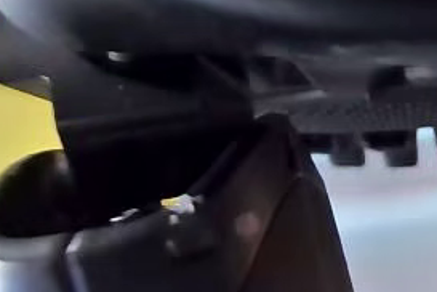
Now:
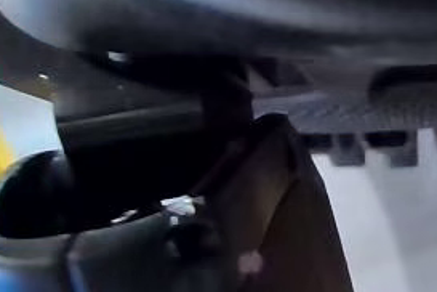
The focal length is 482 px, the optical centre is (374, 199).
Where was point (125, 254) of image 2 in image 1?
on the gripper
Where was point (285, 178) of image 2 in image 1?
on the gripper
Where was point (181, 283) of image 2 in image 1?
on the gripper
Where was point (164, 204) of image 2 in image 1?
on the gripper
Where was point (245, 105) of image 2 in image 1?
on the gripper
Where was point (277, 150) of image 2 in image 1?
on the gripper
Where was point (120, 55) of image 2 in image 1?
on the gripper
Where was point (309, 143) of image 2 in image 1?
on the gripper
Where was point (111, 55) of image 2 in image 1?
on the gripper
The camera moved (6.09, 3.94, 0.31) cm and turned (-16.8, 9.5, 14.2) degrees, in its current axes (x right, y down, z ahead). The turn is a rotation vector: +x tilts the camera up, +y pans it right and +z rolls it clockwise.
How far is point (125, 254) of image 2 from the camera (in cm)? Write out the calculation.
In image 1: it moves with the camera, so can't triangulate
Depth by eye ≈ 5.2 cm
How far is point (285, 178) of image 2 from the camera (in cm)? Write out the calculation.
In image 1: it moves with the camera, so can't triangulate
Depth by eye ≈ 7.0 cm
